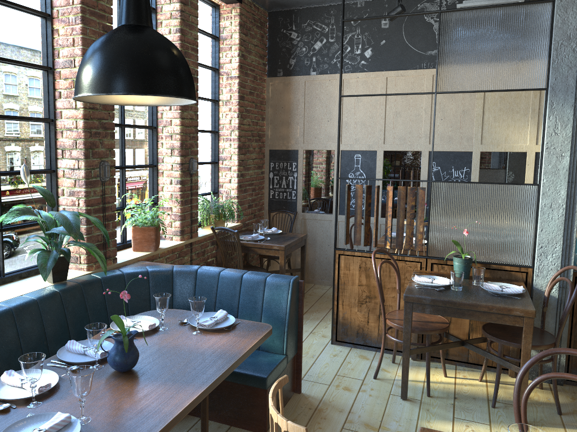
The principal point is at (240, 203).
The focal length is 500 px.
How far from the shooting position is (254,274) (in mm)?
3332

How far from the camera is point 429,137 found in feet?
17.7

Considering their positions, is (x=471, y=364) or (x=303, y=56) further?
(x=303, y=56)

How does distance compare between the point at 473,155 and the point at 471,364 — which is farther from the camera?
the point at 473,155

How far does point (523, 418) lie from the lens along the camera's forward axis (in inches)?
74.7

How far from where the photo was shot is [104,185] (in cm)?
346

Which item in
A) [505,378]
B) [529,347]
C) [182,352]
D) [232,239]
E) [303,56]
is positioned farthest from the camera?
[303,56]

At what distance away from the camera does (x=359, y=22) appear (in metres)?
5.61

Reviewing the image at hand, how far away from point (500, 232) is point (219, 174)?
2957mm

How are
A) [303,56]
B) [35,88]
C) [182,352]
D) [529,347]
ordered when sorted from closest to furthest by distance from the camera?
[182,352]
[529,347]
[35,88]
[303,56]

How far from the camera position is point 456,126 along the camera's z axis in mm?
5285

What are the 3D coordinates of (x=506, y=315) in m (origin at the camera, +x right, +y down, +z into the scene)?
(1.60, 0.68, 2.99)

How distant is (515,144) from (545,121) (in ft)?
5.83

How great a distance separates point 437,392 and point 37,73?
11.3 feet

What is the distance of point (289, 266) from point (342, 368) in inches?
87.8

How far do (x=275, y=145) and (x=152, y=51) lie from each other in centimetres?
426

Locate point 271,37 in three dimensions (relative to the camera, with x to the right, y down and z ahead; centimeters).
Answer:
(36, -202, 605)

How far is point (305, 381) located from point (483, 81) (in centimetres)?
252

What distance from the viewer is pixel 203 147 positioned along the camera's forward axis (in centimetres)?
535

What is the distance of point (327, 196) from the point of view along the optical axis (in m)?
5.93

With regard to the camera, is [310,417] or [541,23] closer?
[310,417]

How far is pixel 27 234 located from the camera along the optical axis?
325 centimetres

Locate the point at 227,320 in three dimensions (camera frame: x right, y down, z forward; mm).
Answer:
(-80, 681, 2883)
